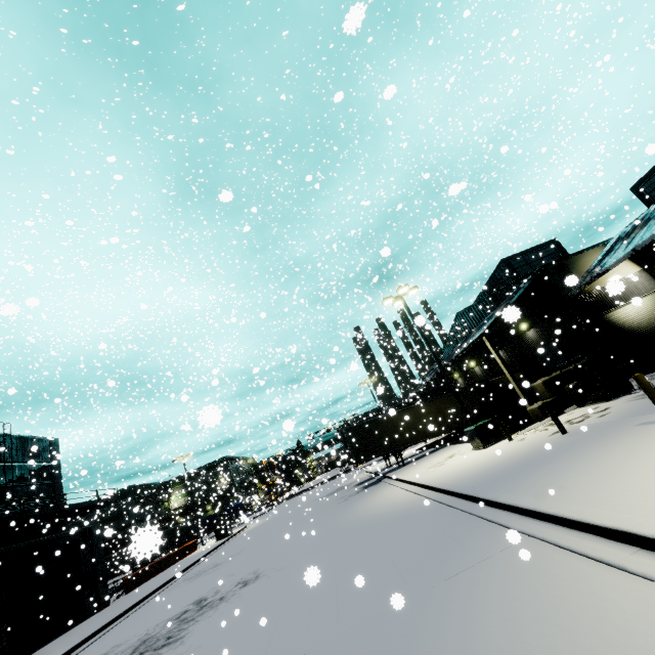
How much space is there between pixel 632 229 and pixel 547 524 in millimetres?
21112

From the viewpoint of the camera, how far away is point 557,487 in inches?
264

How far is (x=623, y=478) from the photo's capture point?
18.9 ft

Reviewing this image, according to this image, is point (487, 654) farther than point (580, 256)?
No

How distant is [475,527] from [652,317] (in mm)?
21509

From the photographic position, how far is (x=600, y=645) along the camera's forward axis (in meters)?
3.11

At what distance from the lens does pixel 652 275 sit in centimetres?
2089

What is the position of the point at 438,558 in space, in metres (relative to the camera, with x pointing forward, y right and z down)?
(6.63, 2.25, 4.67)

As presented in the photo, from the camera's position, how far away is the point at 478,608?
4.46 m

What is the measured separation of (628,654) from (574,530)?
2.62 metres

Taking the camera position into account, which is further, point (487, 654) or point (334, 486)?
point (334, 486)

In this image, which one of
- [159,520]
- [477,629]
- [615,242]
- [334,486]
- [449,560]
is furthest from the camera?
[159,520]

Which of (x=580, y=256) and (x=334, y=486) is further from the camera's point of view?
(x=334, y=486)

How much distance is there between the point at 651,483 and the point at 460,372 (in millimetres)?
33991

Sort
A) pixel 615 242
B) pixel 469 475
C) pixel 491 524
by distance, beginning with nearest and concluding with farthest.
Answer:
pixel 491 524 → pixel 469 475 → pixel 615 242

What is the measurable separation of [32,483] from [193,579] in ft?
68.9

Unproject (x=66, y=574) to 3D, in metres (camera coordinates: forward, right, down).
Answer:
(19.44, -15.52, 14.67)

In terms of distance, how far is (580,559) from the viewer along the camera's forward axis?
4.55 metres

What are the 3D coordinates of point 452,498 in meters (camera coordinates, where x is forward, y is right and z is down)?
(10.27, 3.93, 5.38)

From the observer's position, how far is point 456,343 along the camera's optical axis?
35.7 m

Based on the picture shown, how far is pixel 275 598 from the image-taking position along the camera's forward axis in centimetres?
872

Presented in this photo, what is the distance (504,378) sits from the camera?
88.1 feet

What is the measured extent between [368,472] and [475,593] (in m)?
33.7
